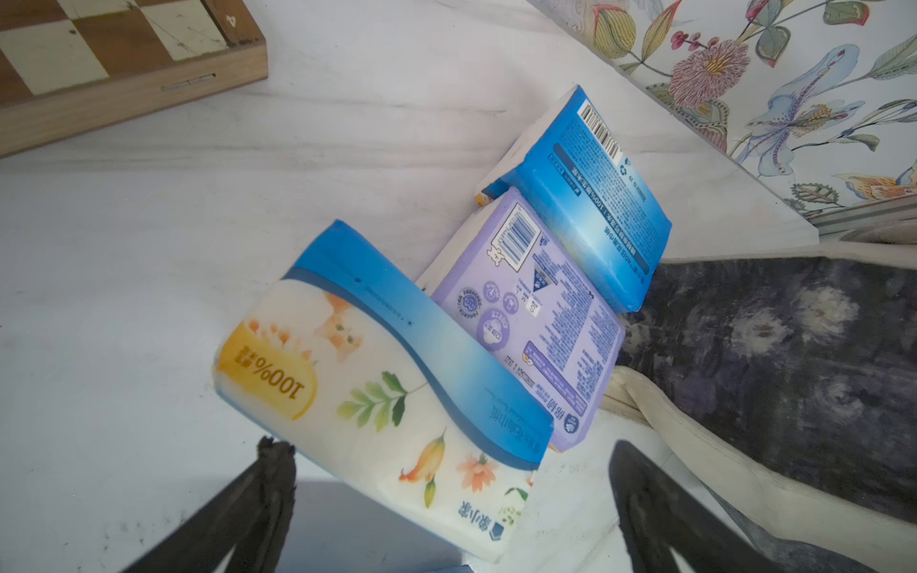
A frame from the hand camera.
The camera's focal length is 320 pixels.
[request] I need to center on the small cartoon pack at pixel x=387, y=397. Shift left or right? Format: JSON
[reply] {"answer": "left"}
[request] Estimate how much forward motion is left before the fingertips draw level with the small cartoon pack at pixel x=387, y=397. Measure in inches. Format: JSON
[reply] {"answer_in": 0.9}
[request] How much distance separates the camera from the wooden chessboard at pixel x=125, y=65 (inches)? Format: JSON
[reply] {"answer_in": 5.6}
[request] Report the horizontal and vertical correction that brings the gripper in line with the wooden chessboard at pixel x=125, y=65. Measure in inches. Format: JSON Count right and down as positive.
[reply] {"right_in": -5.8, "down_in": -4.1}
